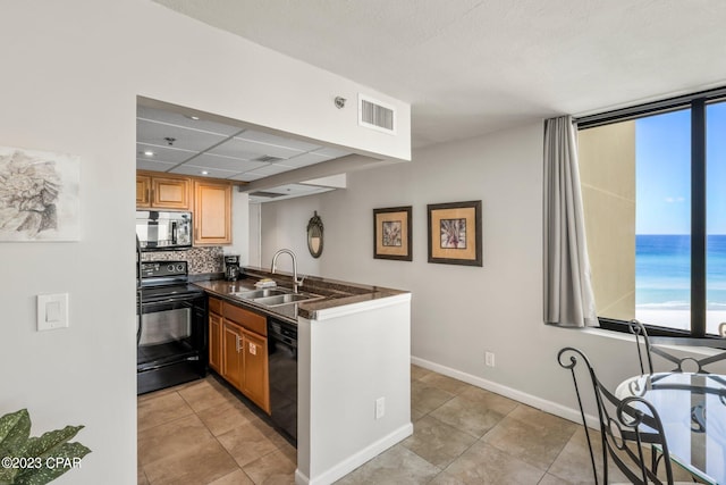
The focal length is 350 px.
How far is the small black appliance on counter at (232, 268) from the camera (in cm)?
424.2
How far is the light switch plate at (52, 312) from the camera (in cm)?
125.5
